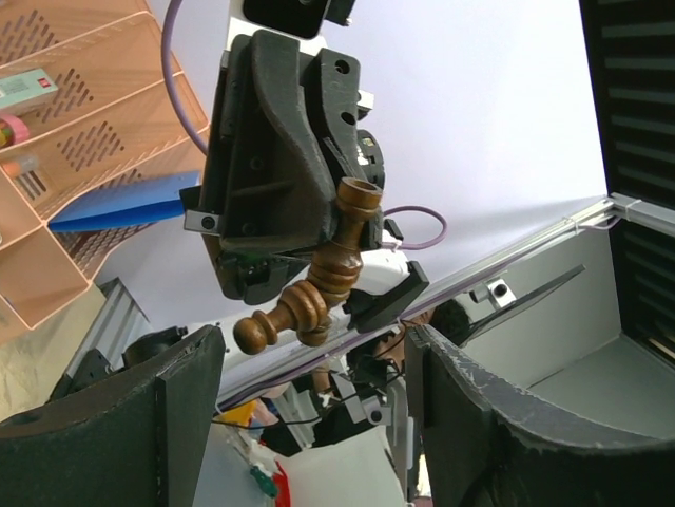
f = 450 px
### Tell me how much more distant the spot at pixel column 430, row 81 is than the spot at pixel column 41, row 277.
0.9 ft

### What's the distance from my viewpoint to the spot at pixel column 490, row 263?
2.9 ft

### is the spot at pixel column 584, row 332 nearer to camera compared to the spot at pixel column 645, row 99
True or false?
False

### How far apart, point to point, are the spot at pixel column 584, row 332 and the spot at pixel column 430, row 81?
10.2 ft

